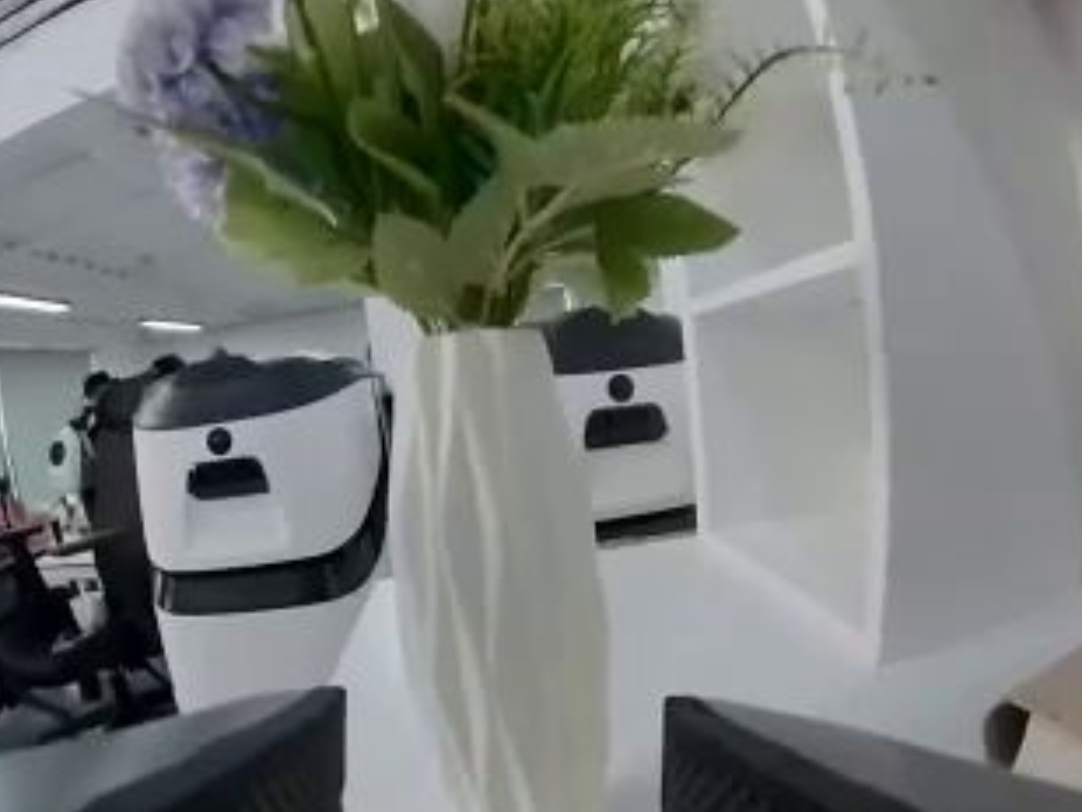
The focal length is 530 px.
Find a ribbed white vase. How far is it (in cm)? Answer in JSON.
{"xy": [502, 607], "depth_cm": 16.5}
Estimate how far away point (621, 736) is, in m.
0.286
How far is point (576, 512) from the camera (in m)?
0.174
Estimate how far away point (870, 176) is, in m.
0.252
